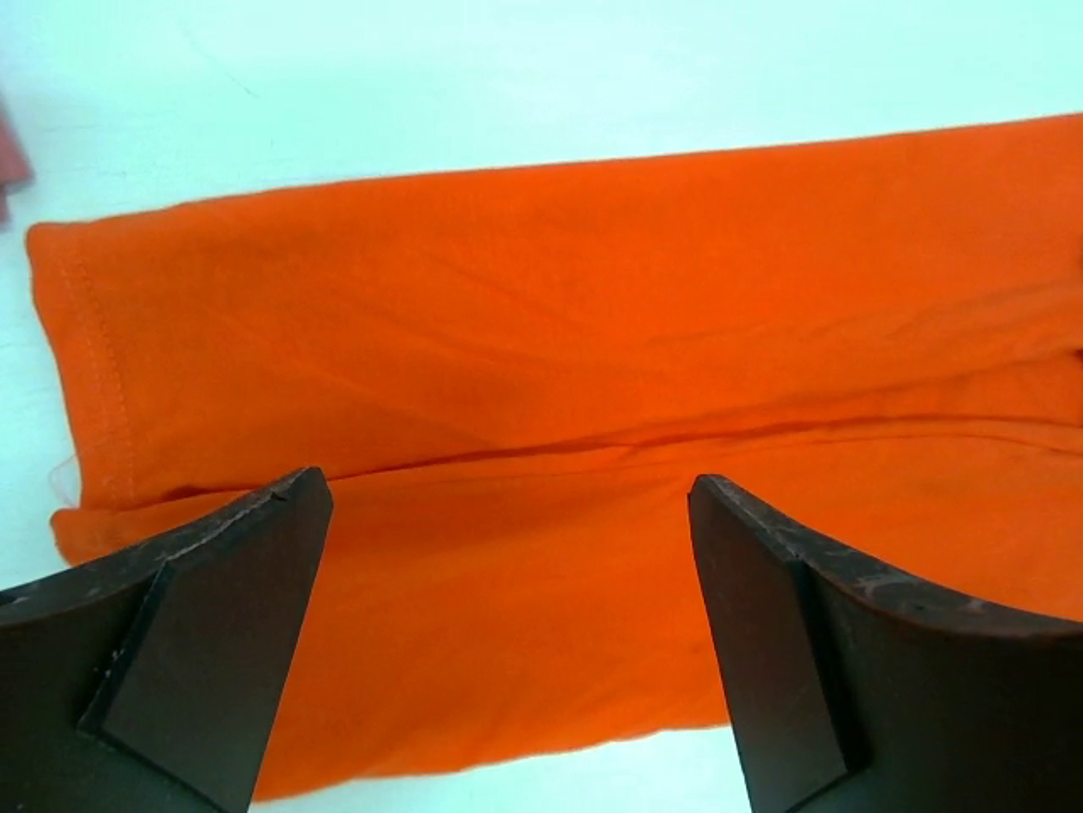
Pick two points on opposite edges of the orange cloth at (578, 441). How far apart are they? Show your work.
True size ≈ 21.2 cm
Edge pixels: (554, 167), (606, 738)
Size in the image = √((606 - 554)² + (738 - 167)²) = 573 px
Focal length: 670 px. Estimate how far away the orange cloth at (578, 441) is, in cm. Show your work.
Depth = focal length · true size / size in the image = 670 · 21.2 / 573 = 24.8 cm
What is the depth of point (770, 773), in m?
0.100
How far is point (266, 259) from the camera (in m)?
0.235
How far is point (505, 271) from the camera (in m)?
0.245
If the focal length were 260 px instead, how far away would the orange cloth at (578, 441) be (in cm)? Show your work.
Depth = focal length · true size / size in the image = 260 · 21.2 / 573 = 9.6 cm
